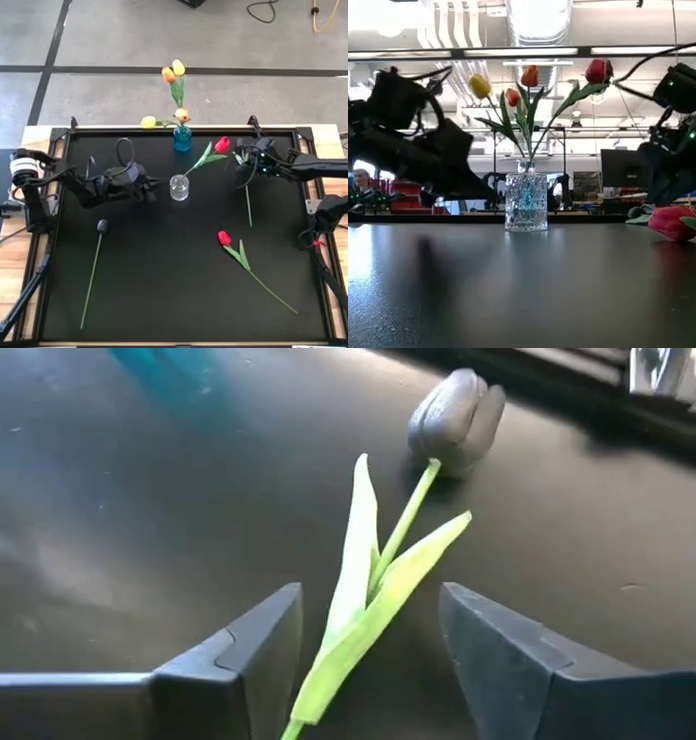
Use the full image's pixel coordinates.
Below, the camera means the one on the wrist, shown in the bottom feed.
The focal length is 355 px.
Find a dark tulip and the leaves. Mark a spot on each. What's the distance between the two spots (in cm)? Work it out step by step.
Dark tulip: pixel (457, 408), depth ~ 13.8 cm
Leaves: pixel (364, 583), depth ~ 13.5 cm
Gap across the image ~ 7.7 cm
Depth gap = 13.8 - 13.5 = 0.3 cm
Total distance = sqrt(gap across the image**2 + depth gap**2) = sqrt(7.7**2 + 0.3**2) = 7.7 cm
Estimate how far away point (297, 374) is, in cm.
19.2
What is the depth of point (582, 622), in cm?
14.1
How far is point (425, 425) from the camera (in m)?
0.142
